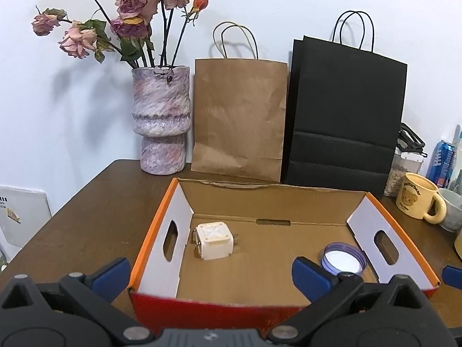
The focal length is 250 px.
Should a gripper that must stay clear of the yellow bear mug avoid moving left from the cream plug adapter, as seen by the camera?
no
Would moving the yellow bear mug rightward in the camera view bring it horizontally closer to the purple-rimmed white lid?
no
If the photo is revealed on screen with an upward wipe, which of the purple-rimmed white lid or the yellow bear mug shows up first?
the purple-rimmed white lid
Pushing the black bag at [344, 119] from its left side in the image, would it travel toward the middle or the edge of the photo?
the edge
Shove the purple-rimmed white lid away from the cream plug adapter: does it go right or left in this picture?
right
